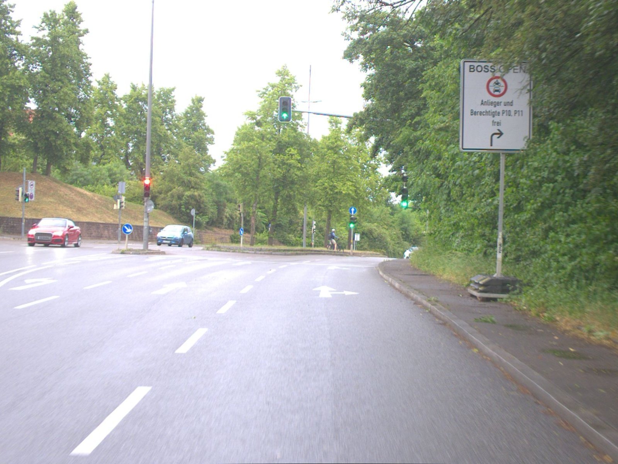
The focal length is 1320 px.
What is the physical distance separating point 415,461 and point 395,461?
0.14m

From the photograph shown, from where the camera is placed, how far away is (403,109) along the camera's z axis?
147 feet

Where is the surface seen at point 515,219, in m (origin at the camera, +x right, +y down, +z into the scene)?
(3.85, -0.23, 24.67)

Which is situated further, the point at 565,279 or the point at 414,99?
the point at 414,99

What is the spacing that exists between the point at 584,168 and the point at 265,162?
59734 mm

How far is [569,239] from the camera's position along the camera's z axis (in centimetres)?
1988

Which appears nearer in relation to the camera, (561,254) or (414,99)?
(561,254)

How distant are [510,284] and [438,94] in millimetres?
19209

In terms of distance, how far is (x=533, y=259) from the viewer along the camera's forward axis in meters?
24.2

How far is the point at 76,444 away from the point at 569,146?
43.6 feet

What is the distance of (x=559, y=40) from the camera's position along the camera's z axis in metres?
14.8

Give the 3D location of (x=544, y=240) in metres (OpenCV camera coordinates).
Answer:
(4.06, 0.15, 22.78)

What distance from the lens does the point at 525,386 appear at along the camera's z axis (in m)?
11.4

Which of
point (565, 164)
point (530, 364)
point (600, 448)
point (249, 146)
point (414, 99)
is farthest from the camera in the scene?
point (249, 146)

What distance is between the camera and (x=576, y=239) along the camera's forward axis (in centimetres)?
1933

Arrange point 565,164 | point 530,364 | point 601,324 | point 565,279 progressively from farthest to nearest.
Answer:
1. point 565,164
2. point 565,279
3. point 601,324
4. point 530,364

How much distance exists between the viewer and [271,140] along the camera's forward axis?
7861cm

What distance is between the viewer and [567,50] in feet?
48.2

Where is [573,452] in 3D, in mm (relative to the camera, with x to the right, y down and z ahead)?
(1667, 1379, 8336)

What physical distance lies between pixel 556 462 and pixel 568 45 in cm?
808

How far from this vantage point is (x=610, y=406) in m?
9.74

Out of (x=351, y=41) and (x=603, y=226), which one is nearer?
(x=603, y=226)

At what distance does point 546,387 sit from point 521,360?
78.4 inches
